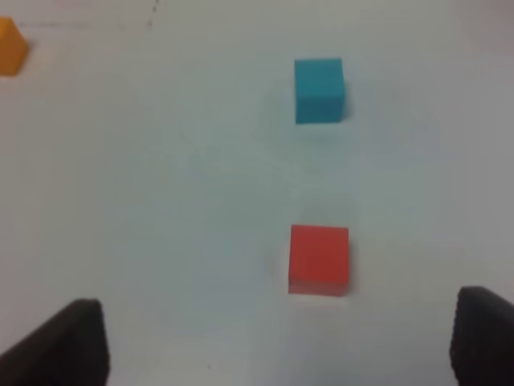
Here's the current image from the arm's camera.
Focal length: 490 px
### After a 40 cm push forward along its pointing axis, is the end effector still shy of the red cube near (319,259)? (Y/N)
N.

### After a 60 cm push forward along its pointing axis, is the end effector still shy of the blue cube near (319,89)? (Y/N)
N.

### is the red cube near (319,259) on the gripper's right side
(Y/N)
Y.

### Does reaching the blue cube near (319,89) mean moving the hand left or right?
Right.

